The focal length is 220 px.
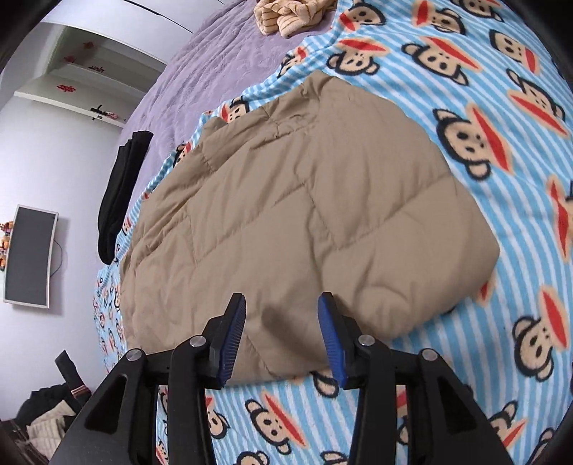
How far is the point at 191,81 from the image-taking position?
490mm

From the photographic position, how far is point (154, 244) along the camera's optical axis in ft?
0.80

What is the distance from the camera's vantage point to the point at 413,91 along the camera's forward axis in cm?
15.3

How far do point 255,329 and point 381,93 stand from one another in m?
0.26

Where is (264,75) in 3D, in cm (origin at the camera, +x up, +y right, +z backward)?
(31.2, -2.9, -31.8)

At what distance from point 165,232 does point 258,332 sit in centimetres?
17.0

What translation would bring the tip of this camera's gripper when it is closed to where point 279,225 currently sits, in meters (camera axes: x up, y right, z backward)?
(0.050, -0.002, -0.028)

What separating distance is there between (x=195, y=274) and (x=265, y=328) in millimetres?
86

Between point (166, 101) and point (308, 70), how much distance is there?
1.921 ft

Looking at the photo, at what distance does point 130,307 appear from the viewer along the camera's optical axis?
13.17 inches

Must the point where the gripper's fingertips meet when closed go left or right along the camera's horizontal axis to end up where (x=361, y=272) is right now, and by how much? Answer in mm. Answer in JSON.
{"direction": "right", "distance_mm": 48}

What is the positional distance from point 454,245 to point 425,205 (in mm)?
33

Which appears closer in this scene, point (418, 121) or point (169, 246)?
point (418, 121)

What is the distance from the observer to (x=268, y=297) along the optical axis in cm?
14.5

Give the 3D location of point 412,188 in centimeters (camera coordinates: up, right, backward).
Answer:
(3.9, 9.2, -13.0)

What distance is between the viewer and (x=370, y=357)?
2.61 inches

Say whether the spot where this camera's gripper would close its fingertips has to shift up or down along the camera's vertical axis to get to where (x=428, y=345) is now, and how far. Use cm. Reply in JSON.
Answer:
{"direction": "down", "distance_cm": 4.3}

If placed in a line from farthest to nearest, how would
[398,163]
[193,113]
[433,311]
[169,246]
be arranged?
[193,113], [169,246], [398,163], [433,311]

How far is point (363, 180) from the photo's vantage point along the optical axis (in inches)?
5.56

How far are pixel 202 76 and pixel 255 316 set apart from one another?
0.65 m

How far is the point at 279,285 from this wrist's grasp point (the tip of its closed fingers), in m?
0.02

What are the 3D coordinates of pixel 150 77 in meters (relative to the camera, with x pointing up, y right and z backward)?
(2.605, -2.023, -2.218)

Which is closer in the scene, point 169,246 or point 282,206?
point 282,206

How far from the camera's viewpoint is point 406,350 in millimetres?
140

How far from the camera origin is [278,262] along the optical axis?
0.15 meters

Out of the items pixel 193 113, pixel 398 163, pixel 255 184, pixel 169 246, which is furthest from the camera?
pixel 193 113

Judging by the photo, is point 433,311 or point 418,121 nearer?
point 433,311
